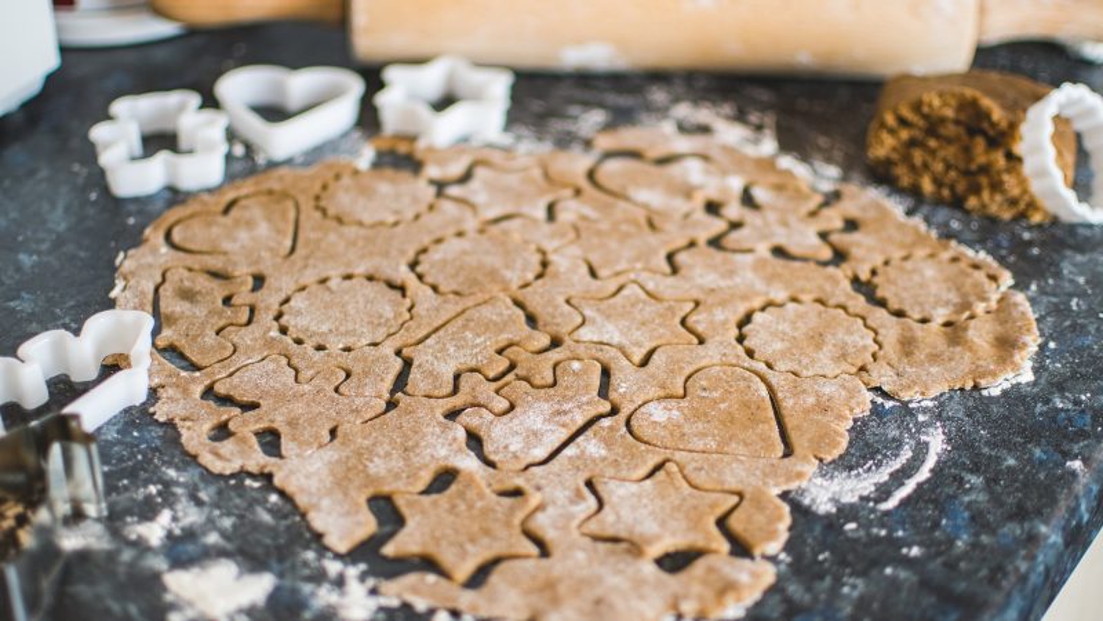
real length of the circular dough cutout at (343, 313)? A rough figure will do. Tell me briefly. Best guess, 57 mm.
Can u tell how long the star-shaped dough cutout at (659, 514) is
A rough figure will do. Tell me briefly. 56 mm, roughly.
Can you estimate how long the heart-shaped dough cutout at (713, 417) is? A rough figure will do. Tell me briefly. About 59 mm, I think.
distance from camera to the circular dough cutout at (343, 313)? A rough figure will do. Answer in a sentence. The camera is 780 mm from the circular dough cutout at (343, 313).
